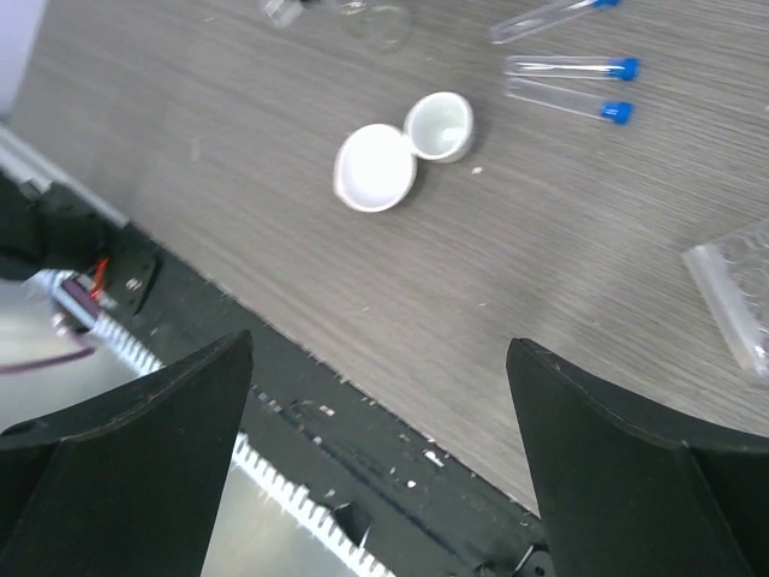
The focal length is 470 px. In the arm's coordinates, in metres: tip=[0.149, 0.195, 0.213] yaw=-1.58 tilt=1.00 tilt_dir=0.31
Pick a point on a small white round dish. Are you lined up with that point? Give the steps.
Small white round dish: pixel (375, 168)
Where the gripper would land if lowered vertically: (504, 328)
Error right in the image ≈ -0.092 m
Error up in the image ≈ 0.120 m
Image right, in the arm's axes = (cos(yaw), sin(yaw)) = (cos(-1.58), sin(-1.58)) = (-0.009, -1.000)
Image up, in the arm's axes = (-sin(yaw), cos(yaw)) = (1.000, -0.009)
Move = error right * image right + error up * image up = -0.092 * (-0.009, -1.000) + 0.120 * (1.000, -0.009) = (0.121, 0.091) m
Goal = tip + move = (0.149, 0.195) + (0.121, 0.091) = (0.270, 0.286) m
Length of the move = sqrt(0.121^2 + 0.091^2) = 0.151 m
Lined up (within 0.02 m)? 0.151 >= 0.02, so no
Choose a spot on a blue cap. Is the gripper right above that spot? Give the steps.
Blue cap: pixel (615, 111)
Where the gripper would land if lowered vertically: (504, 328)
Error right in the image ≈ 0.073 m
Error up in the image ≈ 0.139 m
Image right, in the arm's axes = (cos(yaw), sin(yaw)) = (cos(-1.58), sin(-1.58)) = (-0.009, -1.000)
Image up, in the arm's axes = (-sin(yaw), cos(yaw)) = (1.000, -0.009)
Move = error right * image right + error up * image up = 0.073 * (-0.009, -1.000) + 0.139 * (1.000, -0.009) = (0.138, -0.074) m
Goal = tip + move = (0.149, 0.195) + (0.138, -0.074) = (0.287, 0.121) m
Length of the move = sqrt(0.138^2 + (-0.074)^2) = 0.157 m
Lined up (within 0.02 m)? 0.157 >= 0.02, so no
